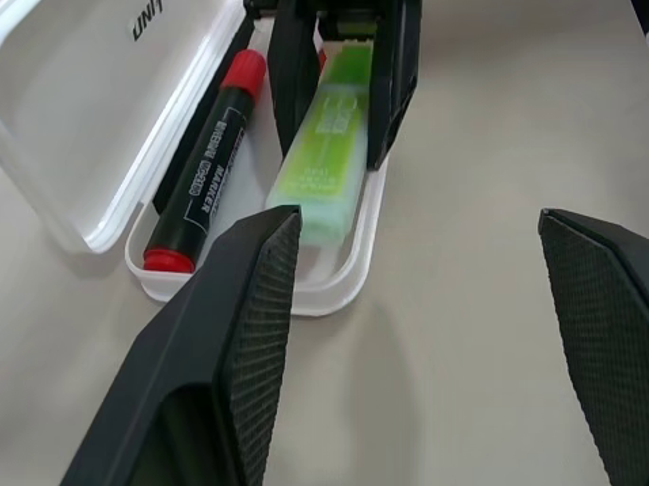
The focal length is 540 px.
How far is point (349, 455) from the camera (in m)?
0.15
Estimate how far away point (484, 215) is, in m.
0.20
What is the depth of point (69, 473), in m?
0.05
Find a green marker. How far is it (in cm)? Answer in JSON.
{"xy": [325, 148], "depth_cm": 17.2}
